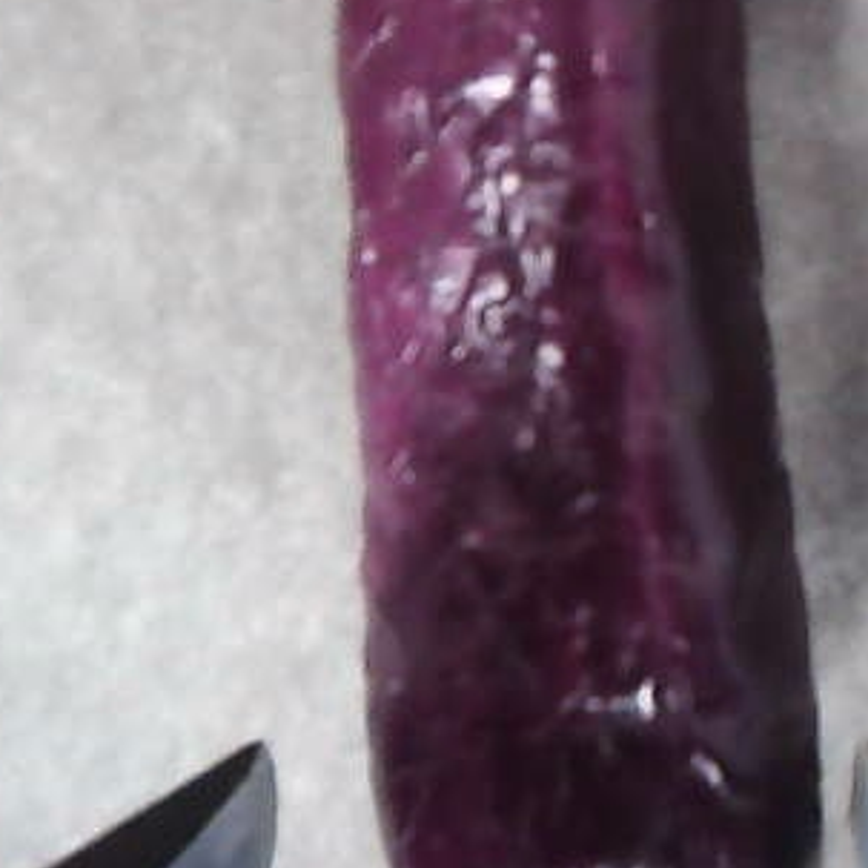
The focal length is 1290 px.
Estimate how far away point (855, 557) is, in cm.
14.8
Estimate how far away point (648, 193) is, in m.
0.11
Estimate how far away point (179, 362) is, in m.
0.16
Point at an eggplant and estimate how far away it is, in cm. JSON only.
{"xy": [594, 686], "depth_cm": 11.8}
